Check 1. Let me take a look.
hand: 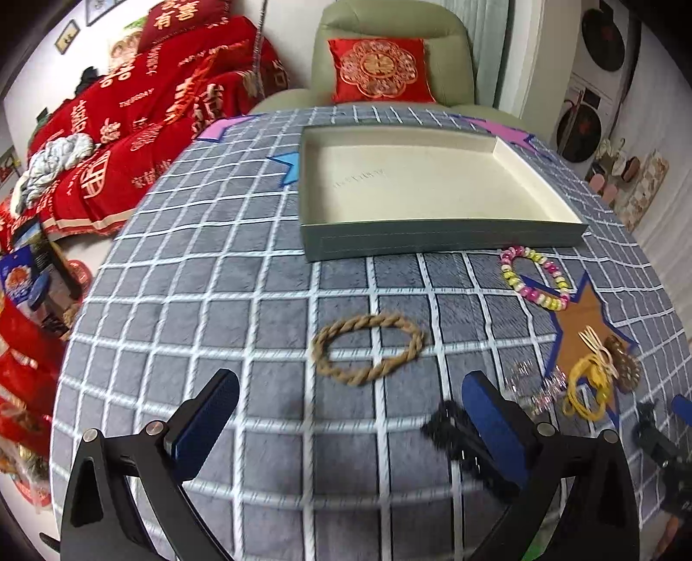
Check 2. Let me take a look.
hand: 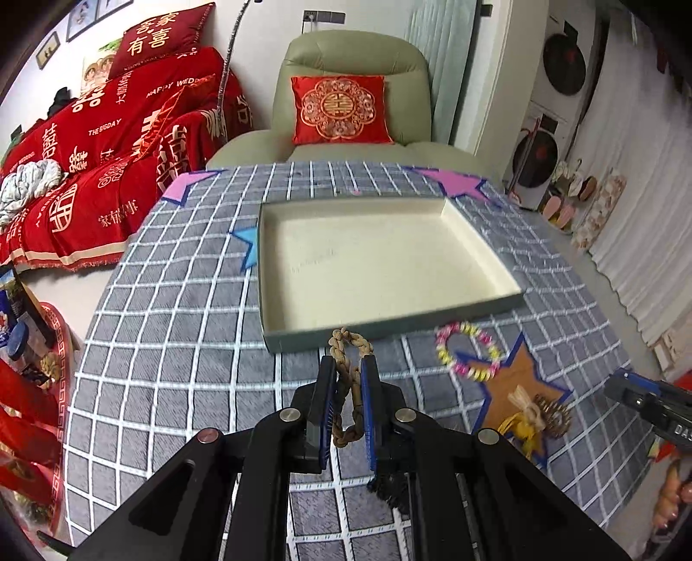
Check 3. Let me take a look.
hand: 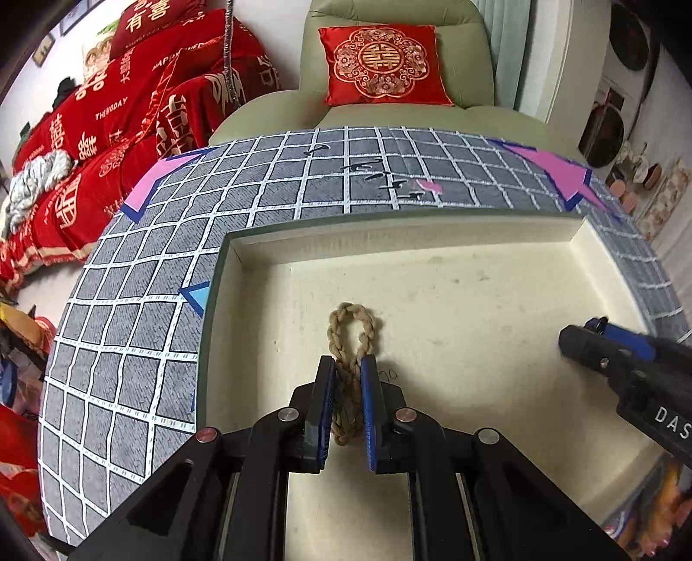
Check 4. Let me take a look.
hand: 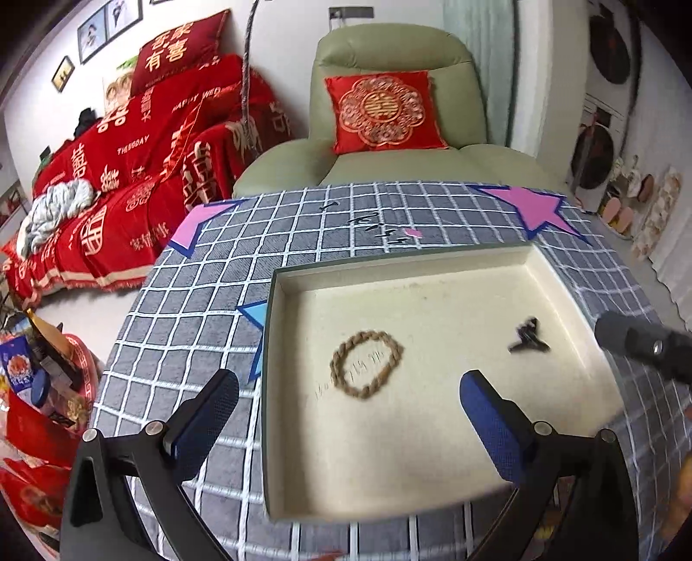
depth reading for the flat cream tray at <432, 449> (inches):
6.3
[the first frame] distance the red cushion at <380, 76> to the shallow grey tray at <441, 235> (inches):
39.9
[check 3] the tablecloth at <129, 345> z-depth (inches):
5.6
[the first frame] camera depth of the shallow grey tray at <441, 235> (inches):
7.5
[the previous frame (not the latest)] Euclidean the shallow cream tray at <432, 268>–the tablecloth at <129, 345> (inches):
8.7
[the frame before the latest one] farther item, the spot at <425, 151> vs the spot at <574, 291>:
spot at <425, 151>
